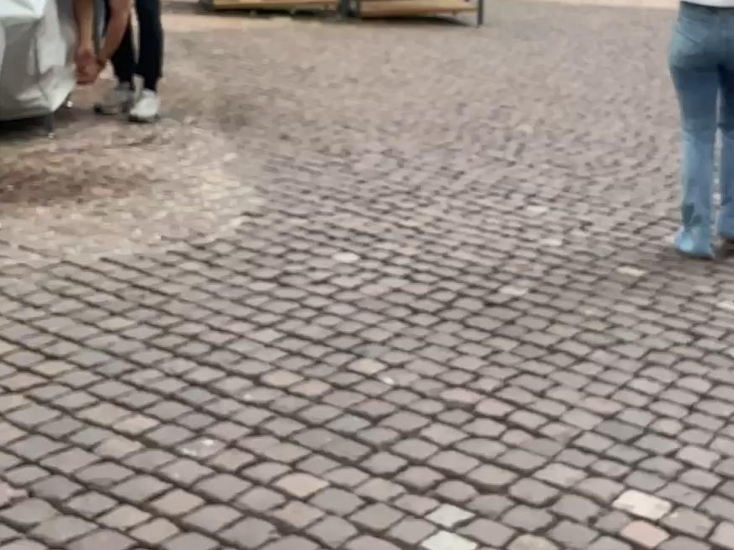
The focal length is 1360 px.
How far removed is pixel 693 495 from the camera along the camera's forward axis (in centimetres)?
305

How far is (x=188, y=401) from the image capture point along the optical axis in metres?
3.43

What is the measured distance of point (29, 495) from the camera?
293 cm

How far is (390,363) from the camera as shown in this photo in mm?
3750

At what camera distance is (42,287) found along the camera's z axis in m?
4.24

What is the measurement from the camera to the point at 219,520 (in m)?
2.85

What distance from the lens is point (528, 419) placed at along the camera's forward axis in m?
3.42

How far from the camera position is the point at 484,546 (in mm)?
2792
